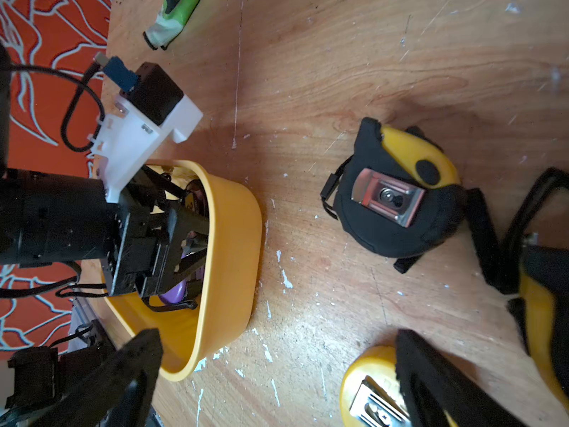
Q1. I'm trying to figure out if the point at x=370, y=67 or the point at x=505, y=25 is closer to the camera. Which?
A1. the point at x=505, y=25

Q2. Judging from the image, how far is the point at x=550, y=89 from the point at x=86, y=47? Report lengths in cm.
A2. roughly 87.6cm

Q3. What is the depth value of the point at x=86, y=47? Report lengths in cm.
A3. roughly 60.3cm

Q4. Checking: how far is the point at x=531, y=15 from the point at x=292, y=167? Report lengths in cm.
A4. roughly 15.7cm

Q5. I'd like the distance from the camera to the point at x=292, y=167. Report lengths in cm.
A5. roughly 20.8cm

